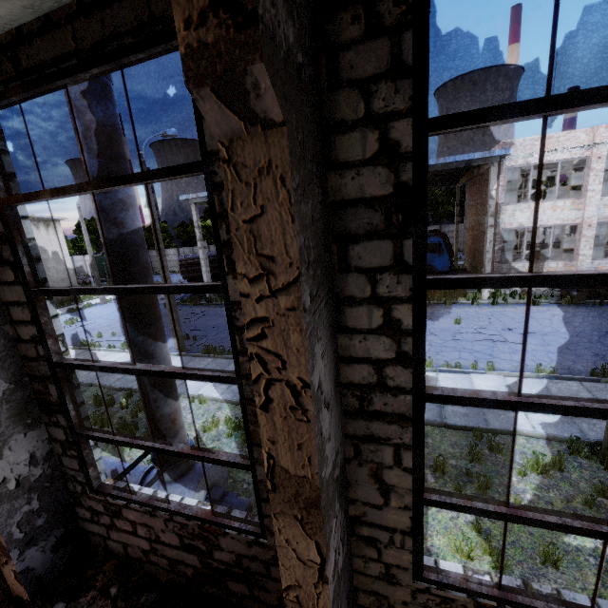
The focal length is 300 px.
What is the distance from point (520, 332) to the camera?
1319 centimetres

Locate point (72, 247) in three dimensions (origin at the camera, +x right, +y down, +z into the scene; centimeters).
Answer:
(-4773, -1166, 6272)

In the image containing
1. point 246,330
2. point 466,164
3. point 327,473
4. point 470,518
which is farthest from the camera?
point 466,164

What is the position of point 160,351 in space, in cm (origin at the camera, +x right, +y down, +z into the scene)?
(-235, 77, 496)

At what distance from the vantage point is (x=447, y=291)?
20.9m

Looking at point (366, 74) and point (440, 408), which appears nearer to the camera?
point (366, 74)

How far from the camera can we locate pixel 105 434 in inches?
162

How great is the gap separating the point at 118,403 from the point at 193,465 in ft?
21.3

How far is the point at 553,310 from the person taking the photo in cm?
1566

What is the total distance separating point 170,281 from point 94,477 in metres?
10.8

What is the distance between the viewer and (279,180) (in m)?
1.59

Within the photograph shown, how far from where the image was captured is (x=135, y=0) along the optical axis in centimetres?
238

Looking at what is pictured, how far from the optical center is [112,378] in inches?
489

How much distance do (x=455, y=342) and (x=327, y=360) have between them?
12368mm

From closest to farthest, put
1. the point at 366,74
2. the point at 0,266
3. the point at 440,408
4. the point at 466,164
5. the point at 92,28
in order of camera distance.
the point at 366,74, the point at 92,28, the point at 0,266, the point at 440,408, the point at 466,164

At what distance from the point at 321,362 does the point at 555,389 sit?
10245 mm

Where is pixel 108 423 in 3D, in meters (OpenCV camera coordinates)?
(-5.78, 3.53, 9.01)

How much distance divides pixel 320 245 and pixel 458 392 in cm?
165

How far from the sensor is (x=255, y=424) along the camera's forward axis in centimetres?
314

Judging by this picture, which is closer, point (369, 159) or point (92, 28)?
point (369, 159)

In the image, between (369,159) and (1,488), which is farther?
(1,488)

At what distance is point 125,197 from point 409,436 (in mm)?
4717

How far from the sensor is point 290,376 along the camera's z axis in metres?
1.90
